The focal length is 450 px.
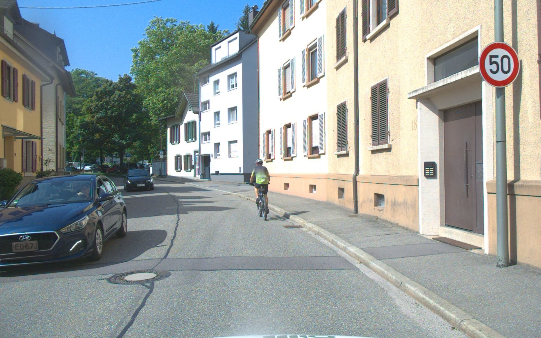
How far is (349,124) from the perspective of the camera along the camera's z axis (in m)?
14.3

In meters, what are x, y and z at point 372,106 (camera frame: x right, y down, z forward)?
(2.60, -1.51, 12.08)

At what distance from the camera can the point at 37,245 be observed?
719 centimetres

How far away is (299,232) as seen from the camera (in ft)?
35.7

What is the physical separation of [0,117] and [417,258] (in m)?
16.2

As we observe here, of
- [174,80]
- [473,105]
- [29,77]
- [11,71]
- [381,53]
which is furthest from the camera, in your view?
[174,80]

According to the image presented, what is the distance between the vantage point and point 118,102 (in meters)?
61.4

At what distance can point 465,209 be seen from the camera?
8.55 meters

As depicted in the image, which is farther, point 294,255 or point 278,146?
point 278,146

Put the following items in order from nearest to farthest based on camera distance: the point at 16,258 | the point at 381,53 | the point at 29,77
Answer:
the point at 16,258
the point at 381,53
the point at 29,77

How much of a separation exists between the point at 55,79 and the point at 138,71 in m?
36.9

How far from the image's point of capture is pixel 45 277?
270 inches

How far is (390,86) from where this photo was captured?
11.0m

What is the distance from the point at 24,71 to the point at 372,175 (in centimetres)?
1617

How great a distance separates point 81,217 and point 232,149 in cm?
3261

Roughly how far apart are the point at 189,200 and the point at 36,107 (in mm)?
8626

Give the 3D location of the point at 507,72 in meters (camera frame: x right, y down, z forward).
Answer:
(3.14, -1.21, 6.15)

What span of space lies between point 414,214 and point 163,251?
516cm

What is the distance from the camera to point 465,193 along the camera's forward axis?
836cm

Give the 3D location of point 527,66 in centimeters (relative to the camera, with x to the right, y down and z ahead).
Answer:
(339, -128, 610)

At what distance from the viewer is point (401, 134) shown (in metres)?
10.4

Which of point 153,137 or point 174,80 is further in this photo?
point 153,137

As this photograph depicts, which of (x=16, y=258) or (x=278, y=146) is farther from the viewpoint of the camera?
(x=278, y=146)
